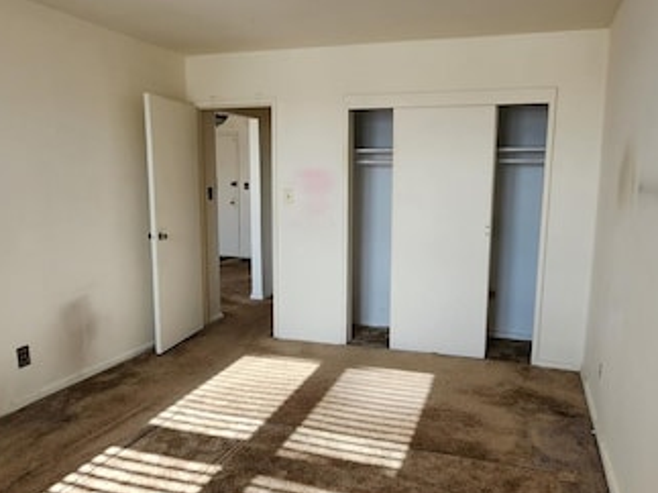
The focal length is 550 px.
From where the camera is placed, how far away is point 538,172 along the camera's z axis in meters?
4.28

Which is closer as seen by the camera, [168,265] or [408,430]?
[408,430]

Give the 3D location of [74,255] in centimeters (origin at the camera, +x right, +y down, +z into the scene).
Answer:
(-162, 6, 355)

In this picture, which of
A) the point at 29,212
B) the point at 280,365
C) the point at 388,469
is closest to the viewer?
the point at 388,469

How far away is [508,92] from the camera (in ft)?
12.4

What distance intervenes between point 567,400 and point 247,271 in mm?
4993

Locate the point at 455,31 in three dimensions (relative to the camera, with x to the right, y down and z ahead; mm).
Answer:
(827, -1396, 3666)

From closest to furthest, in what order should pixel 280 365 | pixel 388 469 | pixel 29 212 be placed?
pixel 388 469
pixel 29 212
pixel 280 365

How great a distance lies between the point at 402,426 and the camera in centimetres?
295

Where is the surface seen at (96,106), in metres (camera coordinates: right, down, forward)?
(-1.50, -0.90, 3.66)

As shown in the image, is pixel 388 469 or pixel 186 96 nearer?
pixel 388 469

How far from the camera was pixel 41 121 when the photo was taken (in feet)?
10.6

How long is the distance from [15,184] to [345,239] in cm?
224

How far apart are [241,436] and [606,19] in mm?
3200

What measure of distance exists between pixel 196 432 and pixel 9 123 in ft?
6.38

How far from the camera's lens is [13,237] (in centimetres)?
311

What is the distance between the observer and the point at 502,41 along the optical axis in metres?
3.77

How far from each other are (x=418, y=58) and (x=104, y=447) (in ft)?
10.3

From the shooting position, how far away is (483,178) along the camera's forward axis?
3931 mm

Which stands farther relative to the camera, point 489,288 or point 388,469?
point 489,288

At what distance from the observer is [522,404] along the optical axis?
3.25m

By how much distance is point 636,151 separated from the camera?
2.36m

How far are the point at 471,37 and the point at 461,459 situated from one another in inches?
108
